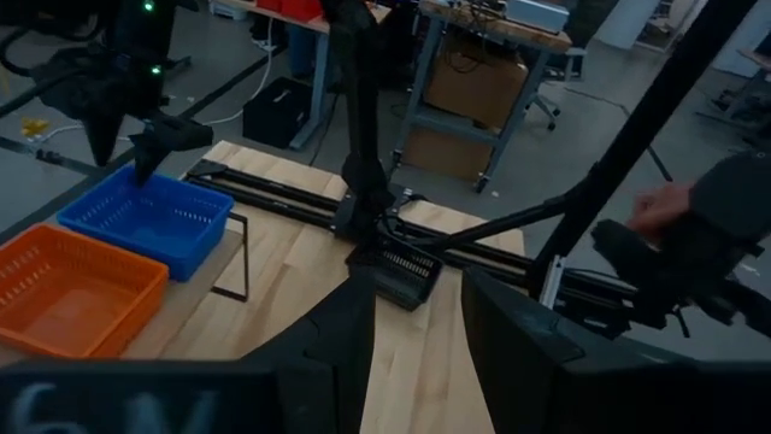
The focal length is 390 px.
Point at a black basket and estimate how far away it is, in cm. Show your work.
Position in the image: (402, 269)
Edge pixels: (354, 250), (431, 289)
Size in the image = sqrt((431 - 354)^2 + (289 - 250)^2) = 86 px
Physical size ≈ 16.3 cm
Distance from the camera = focal length * physical size / size in the image = 390 * 16.3 / 86 = 73.9 cm
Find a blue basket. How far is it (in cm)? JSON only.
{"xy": [162, 218], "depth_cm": 51.9}
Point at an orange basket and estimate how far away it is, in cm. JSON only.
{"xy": [81, 288], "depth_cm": 41.9}
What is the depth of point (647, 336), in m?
2.01
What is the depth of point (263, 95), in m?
2.60
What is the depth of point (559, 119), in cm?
388.7
